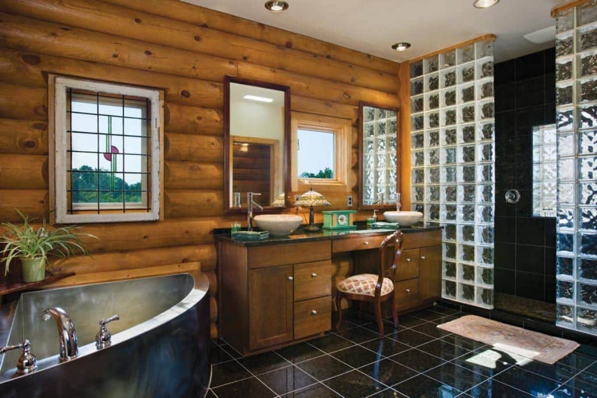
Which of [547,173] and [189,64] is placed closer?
[189,64]

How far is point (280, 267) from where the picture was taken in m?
2.79

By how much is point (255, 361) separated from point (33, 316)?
138 cm

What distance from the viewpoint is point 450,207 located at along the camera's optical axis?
388 cm

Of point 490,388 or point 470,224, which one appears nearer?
point 490,388

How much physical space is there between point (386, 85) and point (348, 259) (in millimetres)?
1985

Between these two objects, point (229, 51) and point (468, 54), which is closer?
point (229, 51)

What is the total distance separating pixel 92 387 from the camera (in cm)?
127

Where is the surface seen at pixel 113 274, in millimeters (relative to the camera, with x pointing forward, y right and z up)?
(2553, -1236, -504)

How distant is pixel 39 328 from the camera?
2.12m

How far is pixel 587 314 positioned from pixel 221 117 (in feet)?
10.5

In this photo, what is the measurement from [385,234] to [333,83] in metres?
1.58

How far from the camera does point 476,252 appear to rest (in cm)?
366

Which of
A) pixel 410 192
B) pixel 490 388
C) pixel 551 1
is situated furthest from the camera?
pixel 410 192

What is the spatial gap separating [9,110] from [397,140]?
3.54 m

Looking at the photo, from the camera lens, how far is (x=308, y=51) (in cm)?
365

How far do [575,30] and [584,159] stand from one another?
3.28 feet

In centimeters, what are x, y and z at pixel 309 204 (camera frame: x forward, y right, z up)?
(333, 10, -5)

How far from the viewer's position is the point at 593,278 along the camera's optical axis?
9.30 feet

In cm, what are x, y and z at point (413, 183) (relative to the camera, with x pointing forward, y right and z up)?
(424, 128, 17)

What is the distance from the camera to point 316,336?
3033 mm

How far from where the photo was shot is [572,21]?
9.68ft

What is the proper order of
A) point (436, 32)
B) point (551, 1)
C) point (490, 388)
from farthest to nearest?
point (436, 32) > point (551, 1) > point (490, 388)
